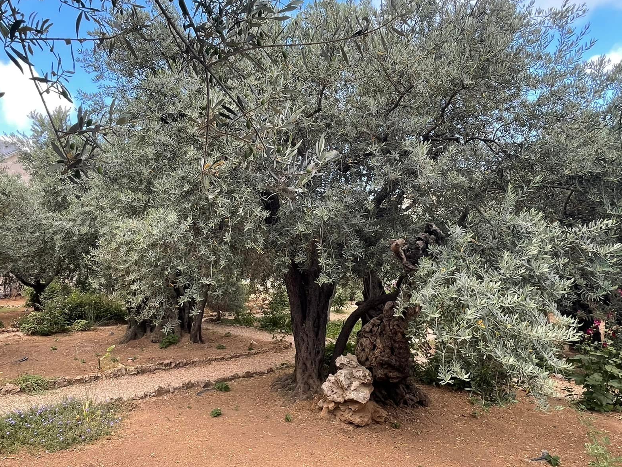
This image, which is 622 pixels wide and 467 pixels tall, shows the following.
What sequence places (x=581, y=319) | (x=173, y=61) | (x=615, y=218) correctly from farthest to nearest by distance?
(x=581, y=319) → (x=615, y=218) → (x=173, y=61)

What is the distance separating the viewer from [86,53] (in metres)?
9.98

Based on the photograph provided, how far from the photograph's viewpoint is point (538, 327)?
367cm

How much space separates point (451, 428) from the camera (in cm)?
627

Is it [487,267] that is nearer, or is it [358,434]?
[487,267]

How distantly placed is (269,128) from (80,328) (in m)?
13.5

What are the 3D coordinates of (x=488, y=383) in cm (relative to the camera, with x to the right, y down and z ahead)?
(208, 177, 504)

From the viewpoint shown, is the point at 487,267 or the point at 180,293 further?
the point at 180,293

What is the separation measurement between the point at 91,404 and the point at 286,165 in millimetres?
5891

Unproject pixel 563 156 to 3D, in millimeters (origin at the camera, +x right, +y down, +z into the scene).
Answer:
(2906, -880, 5139)

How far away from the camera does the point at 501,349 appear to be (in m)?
3.71

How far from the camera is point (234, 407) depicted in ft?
22.3

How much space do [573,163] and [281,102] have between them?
3.39m

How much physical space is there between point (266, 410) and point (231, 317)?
10.9m

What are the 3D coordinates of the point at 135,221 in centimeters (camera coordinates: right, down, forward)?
(-223, -15, 521)

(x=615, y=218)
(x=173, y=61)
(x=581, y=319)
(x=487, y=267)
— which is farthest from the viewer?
(x=581, y=319)

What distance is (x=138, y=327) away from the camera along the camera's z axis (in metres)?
11.7

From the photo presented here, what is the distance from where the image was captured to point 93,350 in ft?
34.7

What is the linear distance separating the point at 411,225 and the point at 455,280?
136 centimetres

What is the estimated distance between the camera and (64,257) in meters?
11.3

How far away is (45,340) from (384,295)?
10409mm

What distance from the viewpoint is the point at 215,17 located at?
255 cm
